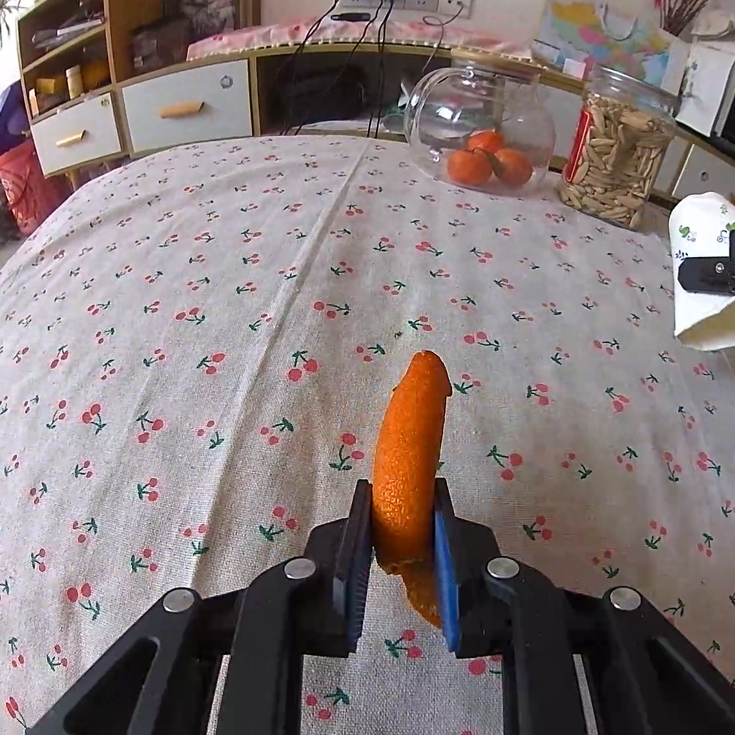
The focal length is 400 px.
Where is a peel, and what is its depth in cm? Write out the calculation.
Location: (410, 445)
Opposite edges: (372, 486), (434, 489)
Size in the image = √((434 - 372)² + (489 - 486)²) = 62 px
True size ≈ 1.6 cm
Depth = focal length × true size / size in the image = 400 × 1.6 / 62 = 10.3 cm
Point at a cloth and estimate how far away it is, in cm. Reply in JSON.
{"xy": [216, 355], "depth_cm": 17.7}
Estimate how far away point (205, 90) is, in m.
0.622
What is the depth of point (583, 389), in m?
0.188
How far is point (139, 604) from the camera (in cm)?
10.6
